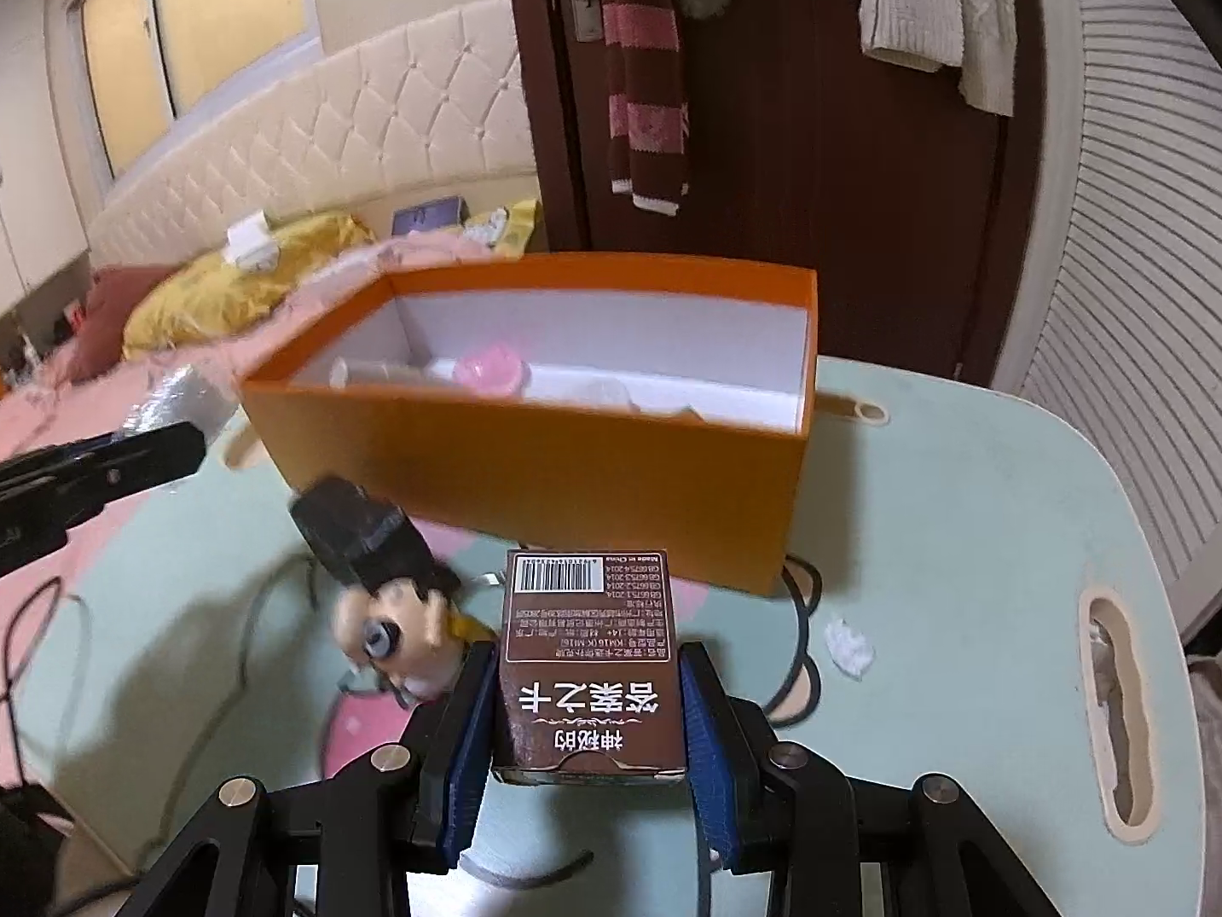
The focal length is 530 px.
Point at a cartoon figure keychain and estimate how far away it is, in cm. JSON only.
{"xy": [395, 629], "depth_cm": 14.1}
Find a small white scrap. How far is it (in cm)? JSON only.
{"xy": [848, 647], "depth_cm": 15.1}
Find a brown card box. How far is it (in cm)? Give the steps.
Position in the image: (593, 680)
Endpoints: (500, 666), (677, 666)
Size in pixels = 677 − 500 = 177 px
Physical size ≈ 3.8 cm
Depth = focal length × physical size ÷ size in pixels = 530 × 3.8 ÷ 177 = 11.4 cm
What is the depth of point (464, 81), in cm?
62.1
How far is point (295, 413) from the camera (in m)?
0.193
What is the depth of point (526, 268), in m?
0.248
